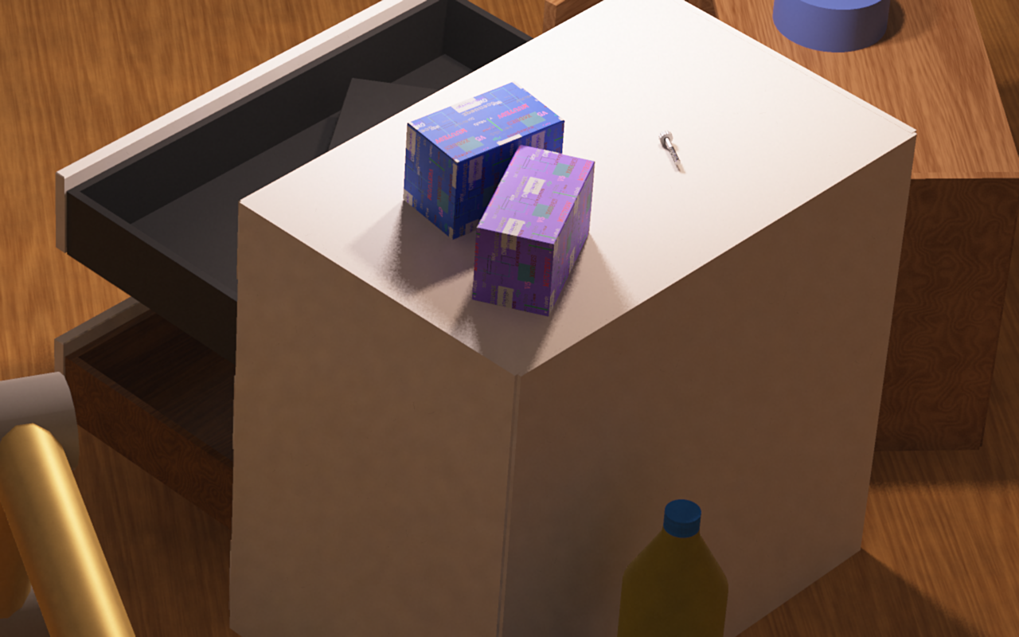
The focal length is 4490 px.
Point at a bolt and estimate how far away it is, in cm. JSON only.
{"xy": [667, 141], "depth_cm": 378.1}
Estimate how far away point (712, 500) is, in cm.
385.6
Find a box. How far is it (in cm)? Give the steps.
Location: (472, 153)
Edge pixels: (409, 204), (533, 95)
Size in pixels = √((533 − 409)² + (204 − 95)²) = 165 px
True size ≈ 13.6 cm
Depth = focal length × true size ÷ size in pixels = 4490 × 13.6 ÷ 165 = 370.1 cm
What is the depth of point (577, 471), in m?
3.66
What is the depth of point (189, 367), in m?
4.10
